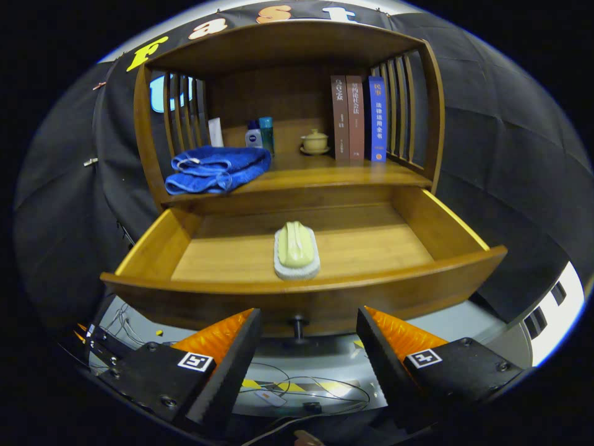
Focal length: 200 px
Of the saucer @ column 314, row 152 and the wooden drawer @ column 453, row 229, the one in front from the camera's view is the wooden drawer.
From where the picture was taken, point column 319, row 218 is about 44.6 centimetres away.
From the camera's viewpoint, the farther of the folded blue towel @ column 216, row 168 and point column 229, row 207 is point column 229, row 207.
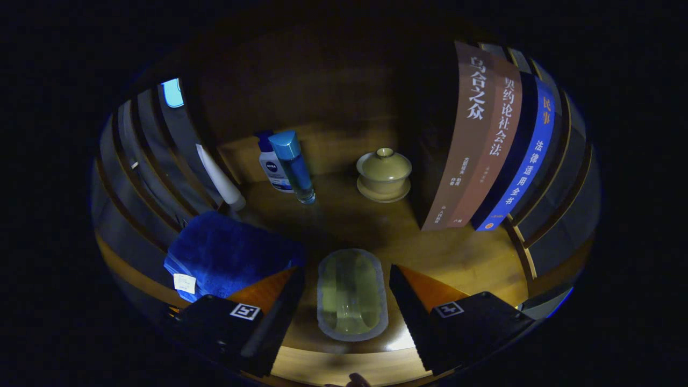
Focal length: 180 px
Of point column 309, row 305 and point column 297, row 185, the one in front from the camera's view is point column 309, row 305.
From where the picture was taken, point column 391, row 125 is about 26.1 centimetres away.
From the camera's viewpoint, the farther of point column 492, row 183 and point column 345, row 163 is point column 345, row 163.
